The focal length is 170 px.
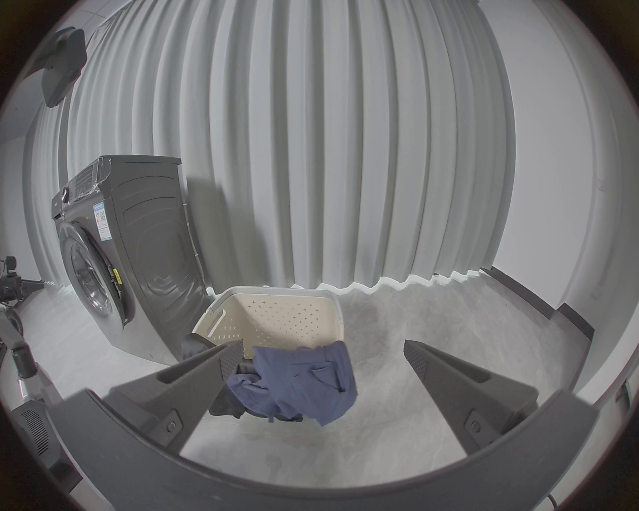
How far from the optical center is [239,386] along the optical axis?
29.7 centimetres

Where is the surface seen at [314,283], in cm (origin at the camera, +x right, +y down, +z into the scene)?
(-3.5, 17.8, 109.1)

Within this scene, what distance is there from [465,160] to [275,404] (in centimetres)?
150.0

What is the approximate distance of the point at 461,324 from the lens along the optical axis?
0.768 metres

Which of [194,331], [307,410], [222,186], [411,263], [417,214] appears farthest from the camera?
[411,263]

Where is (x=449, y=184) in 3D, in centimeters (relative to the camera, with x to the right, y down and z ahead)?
(80.2, -43.8, 87.5)

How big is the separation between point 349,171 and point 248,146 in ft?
1.803

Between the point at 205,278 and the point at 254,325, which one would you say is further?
the point at 205,278

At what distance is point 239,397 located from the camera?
0.291m

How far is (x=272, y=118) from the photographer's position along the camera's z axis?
0.669 meters

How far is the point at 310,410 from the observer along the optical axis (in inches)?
9.81

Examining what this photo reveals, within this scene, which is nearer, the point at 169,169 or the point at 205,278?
the point at 169,169

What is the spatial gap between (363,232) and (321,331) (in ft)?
2.102

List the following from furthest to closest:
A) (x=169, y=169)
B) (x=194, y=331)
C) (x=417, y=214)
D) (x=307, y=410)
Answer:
(x=417, y=214)
(x=169, y=169)
(x=194, y=331)
(x=307, y=410)

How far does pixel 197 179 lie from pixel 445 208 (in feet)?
4.816

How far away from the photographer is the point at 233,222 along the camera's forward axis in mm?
859

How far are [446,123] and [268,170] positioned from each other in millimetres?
1083

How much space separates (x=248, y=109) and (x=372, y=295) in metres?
1.302

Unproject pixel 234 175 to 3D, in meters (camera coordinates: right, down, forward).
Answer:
(-0.434, -0.406, 0.783)

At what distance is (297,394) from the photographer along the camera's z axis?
0.258m

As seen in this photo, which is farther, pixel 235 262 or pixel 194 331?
pixel 235 262

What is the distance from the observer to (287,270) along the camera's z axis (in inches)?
41.16

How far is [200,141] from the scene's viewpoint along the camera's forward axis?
0.696m
